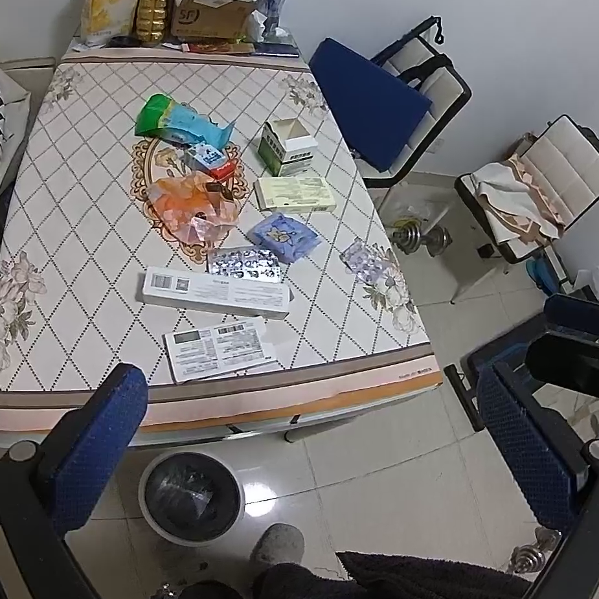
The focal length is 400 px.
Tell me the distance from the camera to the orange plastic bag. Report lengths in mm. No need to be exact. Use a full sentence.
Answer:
The camera sees the orange plastic bag at a depth of 605 millimeters.
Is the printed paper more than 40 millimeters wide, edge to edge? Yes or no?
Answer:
Yes.
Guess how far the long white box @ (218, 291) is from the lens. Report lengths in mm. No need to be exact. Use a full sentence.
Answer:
The long white box @ (218, 291) lies at roughly 531 millimeters from the camera.
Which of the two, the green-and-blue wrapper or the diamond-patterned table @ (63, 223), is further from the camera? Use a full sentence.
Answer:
Out of the green-and-blue wrapper and the diamond-patterned table, the one further from the camera is the green-and-blue wrapper.
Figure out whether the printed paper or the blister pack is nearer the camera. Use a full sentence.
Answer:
Between the blister pack and the printed paper, the one that comes first in depth is the printed paper.
